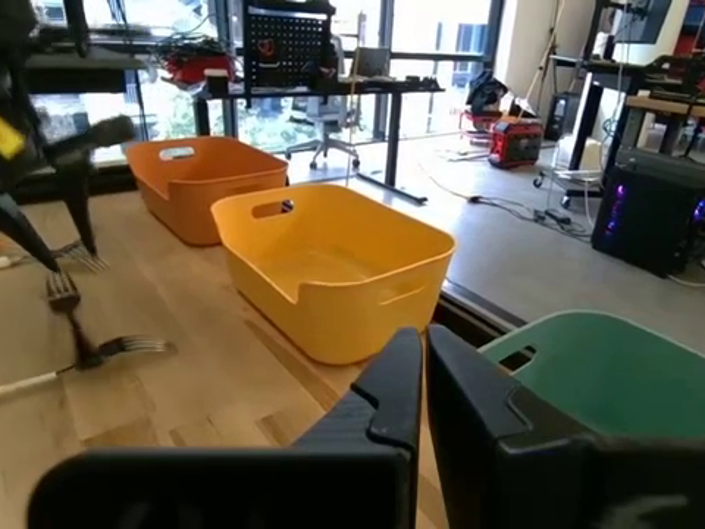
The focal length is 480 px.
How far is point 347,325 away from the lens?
1.096 feet

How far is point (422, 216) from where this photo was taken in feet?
10.390

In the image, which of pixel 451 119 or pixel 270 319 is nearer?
pixel 270 319

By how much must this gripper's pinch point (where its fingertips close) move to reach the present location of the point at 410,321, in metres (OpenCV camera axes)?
(0.030, 0.026, 0.262)

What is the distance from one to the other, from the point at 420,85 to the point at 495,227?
105.5cm

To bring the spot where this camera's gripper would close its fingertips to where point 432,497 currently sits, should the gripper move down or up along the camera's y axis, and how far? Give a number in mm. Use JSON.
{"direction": "down", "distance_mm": 109}

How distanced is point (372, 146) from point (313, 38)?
182.0 cm

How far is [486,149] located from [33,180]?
462.7 centimetres

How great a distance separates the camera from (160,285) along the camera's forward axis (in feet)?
1.507

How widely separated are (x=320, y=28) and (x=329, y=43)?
0.091 meters

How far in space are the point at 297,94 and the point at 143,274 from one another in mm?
2248

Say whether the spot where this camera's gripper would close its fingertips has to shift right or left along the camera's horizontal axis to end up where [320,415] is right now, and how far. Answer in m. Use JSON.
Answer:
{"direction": "left", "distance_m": 0.036}

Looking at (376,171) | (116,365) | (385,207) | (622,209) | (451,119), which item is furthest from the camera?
(451,119)

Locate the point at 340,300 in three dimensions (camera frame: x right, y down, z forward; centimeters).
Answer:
(-0.8, 2.4, 32.0)

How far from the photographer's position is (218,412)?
312mm

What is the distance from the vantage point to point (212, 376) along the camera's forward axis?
1.127ft

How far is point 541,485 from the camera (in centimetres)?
4.5

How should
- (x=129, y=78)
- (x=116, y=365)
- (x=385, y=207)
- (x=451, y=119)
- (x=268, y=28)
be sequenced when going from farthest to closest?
(x=451, y=119) → (x=268, y=28) → (x=129, y=78) → (x=385, y=207) → (x=116, y=365)

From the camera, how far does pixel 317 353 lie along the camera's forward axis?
35.5cm

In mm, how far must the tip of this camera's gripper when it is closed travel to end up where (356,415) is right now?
47

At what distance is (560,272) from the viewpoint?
2.505 meters

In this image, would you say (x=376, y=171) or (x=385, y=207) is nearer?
(x=385, y=207)

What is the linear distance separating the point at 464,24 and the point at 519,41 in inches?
28.27

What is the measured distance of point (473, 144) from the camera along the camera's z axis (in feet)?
16.132

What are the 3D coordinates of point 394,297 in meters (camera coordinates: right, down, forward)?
(0.031, 0.024, 0.341)

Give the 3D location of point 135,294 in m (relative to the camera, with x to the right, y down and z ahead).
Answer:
(-0.197, 0.028, 0.444)

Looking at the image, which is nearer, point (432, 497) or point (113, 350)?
point (432, 497)
